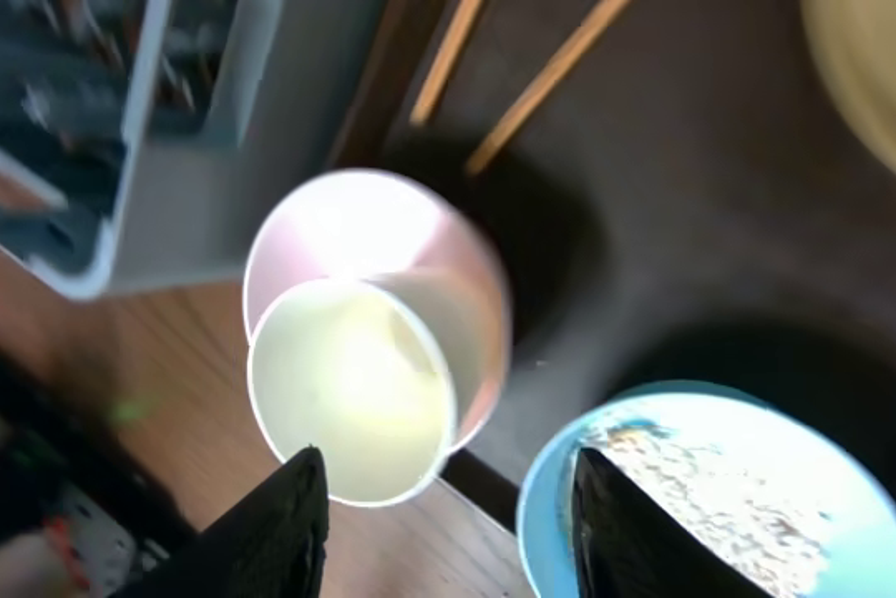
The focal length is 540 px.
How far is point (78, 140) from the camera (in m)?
0.296
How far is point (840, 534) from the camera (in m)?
0.191
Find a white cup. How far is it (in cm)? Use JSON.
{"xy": [350, 374], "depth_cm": 19.6}
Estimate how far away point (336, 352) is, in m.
0.193
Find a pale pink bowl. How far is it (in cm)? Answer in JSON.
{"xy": [360, 226], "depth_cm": 23.3}
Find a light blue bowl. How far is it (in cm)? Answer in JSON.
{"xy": [873, 557], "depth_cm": 17.7}
